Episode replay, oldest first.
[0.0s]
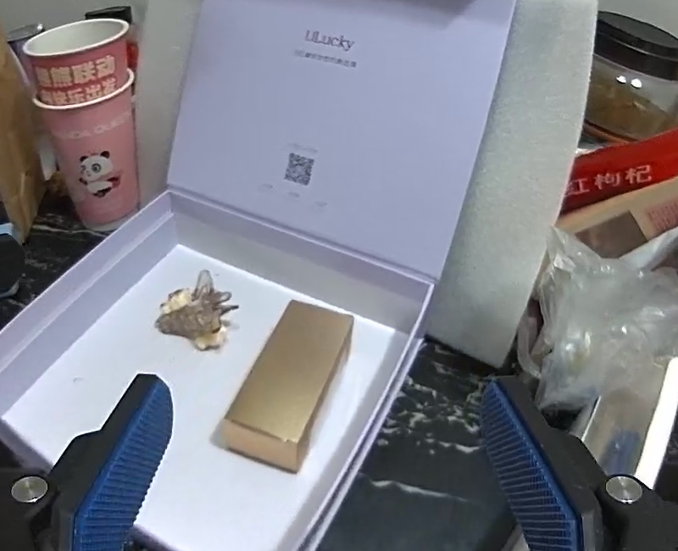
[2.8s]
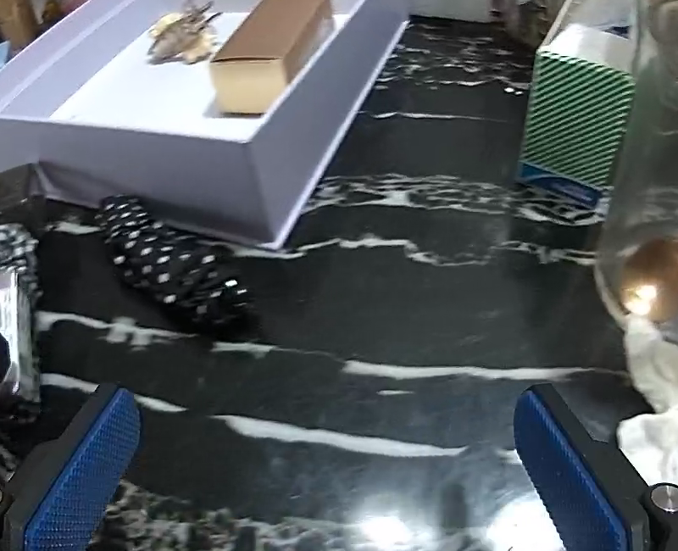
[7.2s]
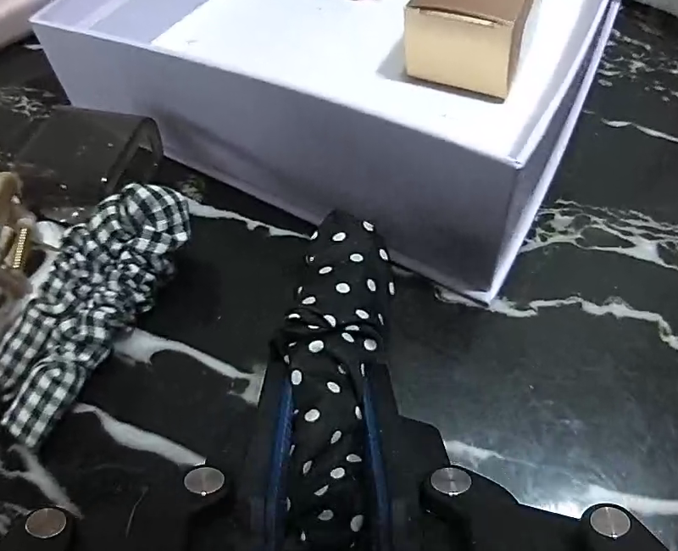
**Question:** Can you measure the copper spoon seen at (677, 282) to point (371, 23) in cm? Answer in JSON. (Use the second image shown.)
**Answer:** {"answer_cm": 21}

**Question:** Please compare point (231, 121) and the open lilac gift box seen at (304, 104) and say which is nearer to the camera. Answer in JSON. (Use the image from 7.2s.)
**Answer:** {"answer": "open lilac gift box seen at (304, 104)"}

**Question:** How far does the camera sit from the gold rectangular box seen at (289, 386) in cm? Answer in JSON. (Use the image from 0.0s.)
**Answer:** {"answer_cm": 29}

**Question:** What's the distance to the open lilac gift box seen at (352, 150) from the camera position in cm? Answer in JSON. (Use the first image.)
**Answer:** {"answer_cm": 33}

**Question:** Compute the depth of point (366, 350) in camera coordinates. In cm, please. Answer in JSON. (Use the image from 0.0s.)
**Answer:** {"answer_cm": 36}

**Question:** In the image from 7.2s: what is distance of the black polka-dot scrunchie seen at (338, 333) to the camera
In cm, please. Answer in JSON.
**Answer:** {"answer_cm": 12}

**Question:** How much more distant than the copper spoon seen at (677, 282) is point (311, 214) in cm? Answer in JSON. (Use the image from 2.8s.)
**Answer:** {"answer_cm": 9}

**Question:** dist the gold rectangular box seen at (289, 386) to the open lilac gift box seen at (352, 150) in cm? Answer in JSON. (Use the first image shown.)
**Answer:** {"answer_cm": 15}

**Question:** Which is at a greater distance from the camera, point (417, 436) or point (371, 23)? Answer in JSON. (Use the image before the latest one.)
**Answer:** {"answer": "point (371, 23)"}

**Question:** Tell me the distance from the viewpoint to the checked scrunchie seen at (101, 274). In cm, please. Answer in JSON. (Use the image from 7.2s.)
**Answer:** {"answer_cm": 15}

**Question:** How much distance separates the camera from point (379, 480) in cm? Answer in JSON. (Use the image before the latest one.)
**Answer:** {"answer_cm": 16}

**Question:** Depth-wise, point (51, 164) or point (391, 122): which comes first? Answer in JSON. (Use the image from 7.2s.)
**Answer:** {"answer": "point (391, 122)"}

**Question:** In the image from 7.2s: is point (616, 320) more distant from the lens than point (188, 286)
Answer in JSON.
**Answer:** {"answer": false}

